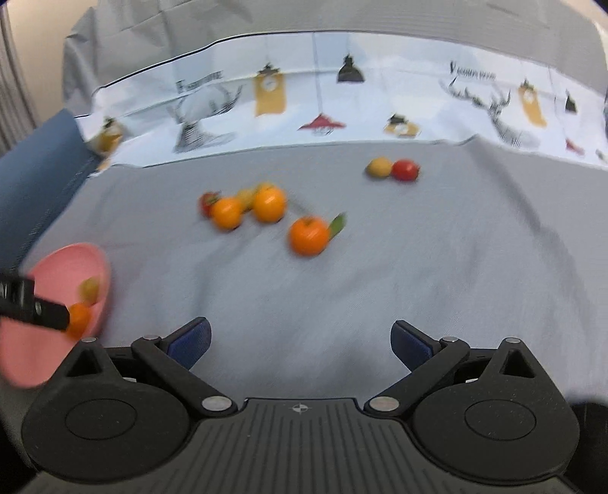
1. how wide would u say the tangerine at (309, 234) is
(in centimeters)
3.9 cm
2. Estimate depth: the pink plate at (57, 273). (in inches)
10.7 in
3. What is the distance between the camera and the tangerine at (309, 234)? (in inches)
10.3 in
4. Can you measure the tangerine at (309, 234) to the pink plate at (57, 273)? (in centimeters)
33.1 cm
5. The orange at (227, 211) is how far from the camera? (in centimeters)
30.0 cm
